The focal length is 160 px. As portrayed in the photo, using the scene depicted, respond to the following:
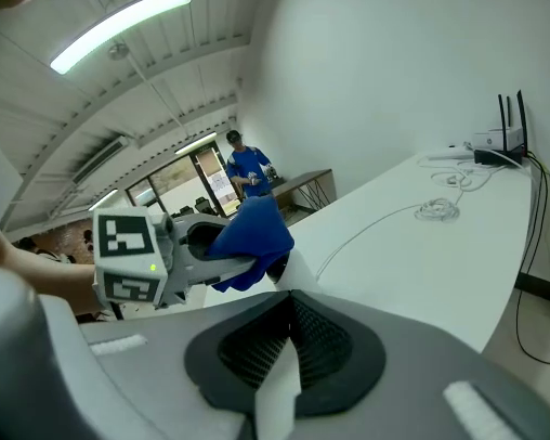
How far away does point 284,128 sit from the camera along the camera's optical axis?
1972mm

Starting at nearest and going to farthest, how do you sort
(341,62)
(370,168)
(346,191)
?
(341,62) < (370,168) < (346,191)

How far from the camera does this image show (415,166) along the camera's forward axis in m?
0.545

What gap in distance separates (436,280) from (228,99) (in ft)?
13.727

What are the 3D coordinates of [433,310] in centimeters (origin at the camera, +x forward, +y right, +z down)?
(13.8, 19.6, 12.0)

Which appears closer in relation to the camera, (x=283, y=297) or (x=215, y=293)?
(x=283, y=297)

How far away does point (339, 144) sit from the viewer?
1.252 m

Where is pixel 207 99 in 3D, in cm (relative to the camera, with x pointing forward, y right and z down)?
(277.1, -143.8, -242.2)

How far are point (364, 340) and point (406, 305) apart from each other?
0.197 m

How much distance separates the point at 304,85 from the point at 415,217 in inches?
59.43

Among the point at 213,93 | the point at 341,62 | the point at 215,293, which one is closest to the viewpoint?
the point at 215,293

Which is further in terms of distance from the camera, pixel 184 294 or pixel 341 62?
pixel 341 62

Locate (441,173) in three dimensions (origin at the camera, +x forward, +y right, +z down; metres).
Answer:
(0.384, 0.565, -0.153)

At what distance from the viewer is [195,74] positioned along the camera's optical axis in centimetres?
187.8

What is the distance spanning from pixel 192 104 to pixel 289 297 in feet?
12.765

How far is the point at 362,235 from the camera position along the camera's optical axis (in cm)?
35.9

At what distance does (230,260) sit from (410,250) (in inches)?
12.06

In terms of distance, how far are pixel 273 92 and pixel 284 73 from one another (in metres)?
0.404

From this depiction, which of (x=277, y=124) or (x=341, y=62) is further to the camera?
(x=277, y=124)

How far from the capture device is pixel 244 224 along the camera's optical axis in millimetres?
206

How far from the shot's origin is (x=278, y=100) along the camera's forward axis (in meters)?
1.708

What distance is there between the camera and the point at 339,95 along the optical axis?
961 millimetres

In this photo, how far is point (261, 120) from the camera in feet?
8.139
